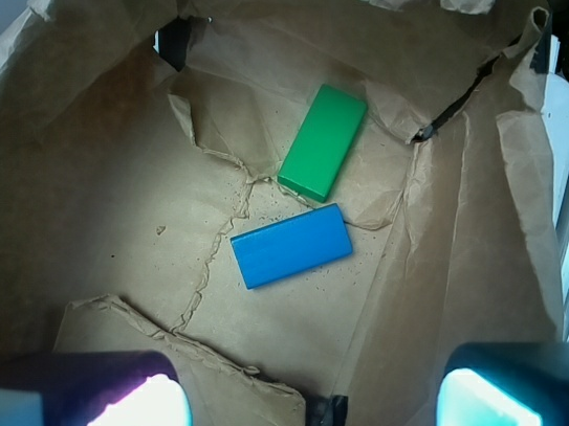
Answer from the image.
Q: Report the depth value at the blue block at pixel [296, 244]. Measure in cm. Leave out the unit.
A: 19.8
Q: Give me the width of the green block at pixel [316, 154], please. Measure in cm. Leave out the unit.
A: 3.1
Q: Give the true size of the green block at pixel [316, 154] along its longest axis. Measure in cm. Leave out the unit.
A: 6.6
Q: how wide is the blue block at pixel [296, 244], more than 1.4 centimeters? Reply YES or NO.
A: YES
